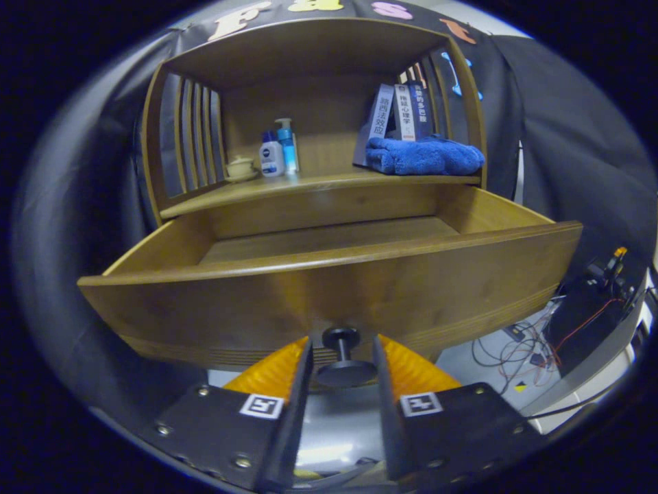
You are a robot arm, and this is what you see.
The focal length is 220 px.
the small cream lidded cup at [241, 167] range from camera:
50.1cm
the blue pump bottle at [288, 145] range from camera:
50.9cm
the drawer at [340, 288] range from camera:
12.9cm
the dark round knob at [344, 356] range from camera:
12.6cm
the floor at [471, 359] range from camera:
71.8cm
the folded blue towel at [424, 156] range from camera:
26.5cm
